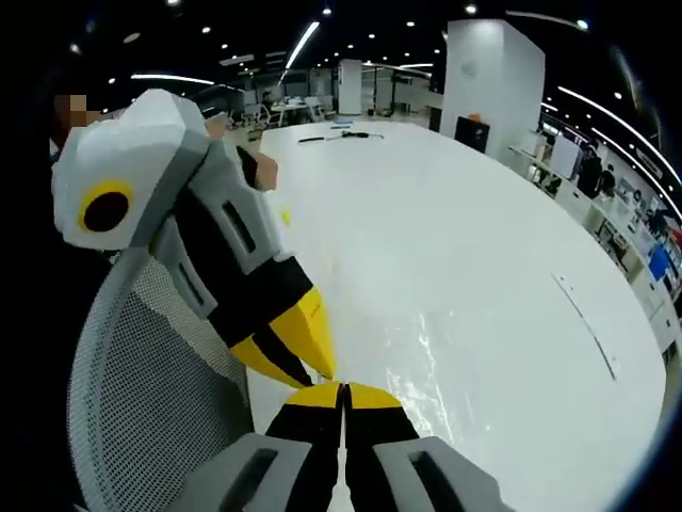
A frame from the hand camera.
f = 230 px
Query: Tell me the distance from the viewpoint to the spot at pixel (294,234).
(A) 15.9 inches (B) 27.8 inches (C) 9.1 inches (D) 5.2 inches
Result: (A) 15.9 inches
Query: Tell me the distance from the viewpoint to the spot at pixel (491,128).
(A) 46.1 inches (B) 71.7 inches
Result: (B) 71.7 inches
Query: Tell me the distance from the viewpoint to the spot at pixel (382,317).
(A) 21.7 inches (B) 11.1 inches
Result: (B) 11.1 inches
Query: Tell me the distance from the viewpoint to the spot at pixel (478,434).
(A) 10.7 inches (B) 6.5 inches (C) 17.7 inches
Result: (B) 6.5 inches
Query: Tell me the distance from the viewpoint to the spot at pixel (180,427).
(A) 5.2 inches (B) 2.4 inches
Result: (A) 5.2 inches
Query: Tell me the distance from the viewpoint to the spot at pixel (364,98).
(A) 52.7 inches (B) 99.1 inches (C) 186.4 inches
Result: (C) 186.4 inches
